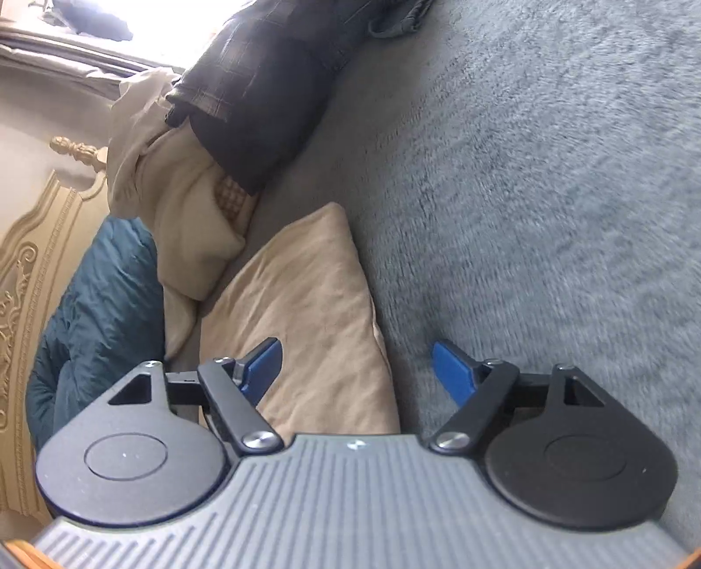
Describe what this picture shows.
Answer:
A gripper with blue-tipped fingers is over a fuzzy grey-blue surface with a tan cloth item, rumpled fabrics and an ornate cream headboard to the left.
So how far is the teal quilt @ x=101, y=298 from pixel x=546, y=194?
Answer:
Around 79.5 cm
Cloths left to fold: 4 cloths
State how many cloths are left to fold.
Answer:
There are 4 cloths left to fold.
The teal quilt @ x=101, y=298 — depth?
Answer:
Around 57.3 cm
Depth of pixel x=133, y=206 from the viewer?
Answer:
Around 38.0 cm
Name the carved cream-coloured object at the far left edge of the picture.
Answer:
An ornate headboard
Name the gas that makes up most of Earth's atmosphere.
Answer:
Nitrogen makes up most of Earth's atmosphere.
